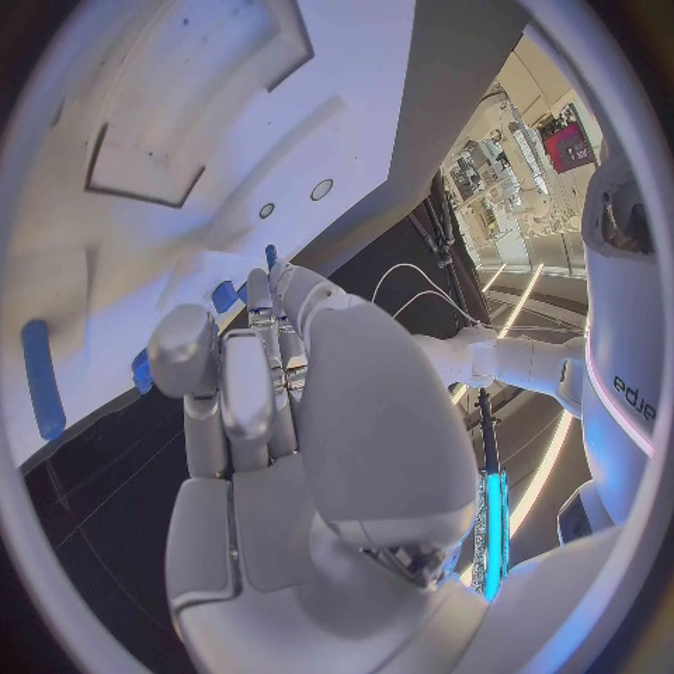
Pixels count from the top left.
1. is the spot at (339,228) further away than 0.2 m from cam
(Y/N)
Y
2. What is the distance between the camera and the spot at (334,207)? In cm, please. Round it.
Approximately 20 cm
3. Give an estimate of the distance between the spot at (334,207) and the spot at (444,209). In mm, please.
Approximately 535 mm
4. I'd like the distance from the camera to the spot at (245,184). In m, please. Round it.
Approximately 0.09 m
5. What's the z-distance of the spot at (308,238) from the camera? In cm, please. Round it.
Approximately 23 cm
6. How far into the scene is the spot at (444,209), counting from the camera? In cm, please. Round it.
Approximately 51 cm
